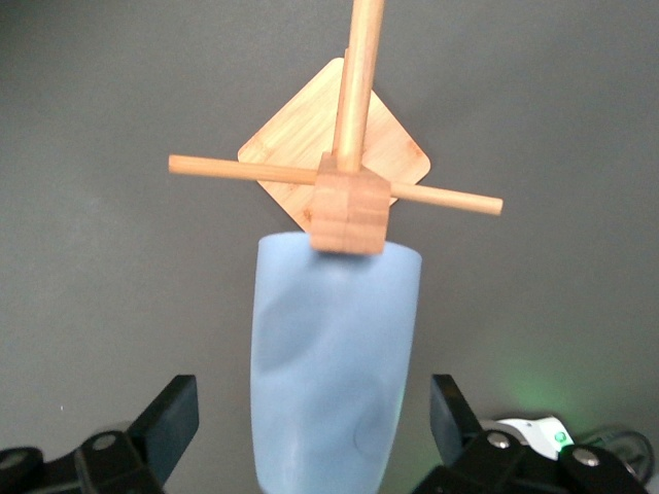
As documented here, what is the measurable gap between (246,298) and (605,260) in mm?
448

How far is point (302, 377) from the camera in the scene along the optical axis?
0.496ft

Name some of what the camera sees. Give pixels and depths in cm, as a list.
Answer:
- cup (336, 350): 14.9 cm

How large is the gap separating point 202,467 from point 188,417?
0.501 metres

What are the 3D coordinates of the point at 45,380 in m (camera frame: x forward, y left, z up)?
(0.516, 0.375, -0.173)

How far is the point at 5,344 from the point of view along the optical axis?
0.501m

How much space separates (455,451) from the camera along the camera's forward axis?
11.7cm

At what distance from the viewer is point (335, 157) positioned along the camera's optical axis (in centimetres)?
16.6

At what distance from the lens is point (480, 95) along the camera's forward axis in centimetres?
43.6

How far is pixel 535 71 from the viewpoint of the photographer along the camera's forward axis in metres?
0.431

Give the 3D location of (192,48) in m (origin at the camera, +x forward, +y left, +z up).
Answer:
(0.417, 0.148, 0.211)

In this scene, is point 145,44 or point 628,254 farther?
point 628,254

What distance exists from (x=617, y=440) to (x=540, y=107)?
46.6 cm

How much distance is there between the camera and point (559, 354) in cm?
52.3

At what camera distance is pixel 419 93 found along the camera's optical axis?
0.434 meters

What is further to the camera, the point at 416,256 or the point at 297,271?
the point at 416,256

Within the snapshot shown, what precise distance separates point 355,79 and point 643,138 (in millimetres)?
482

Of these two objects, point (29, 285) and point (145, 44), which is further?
point (29, 285)
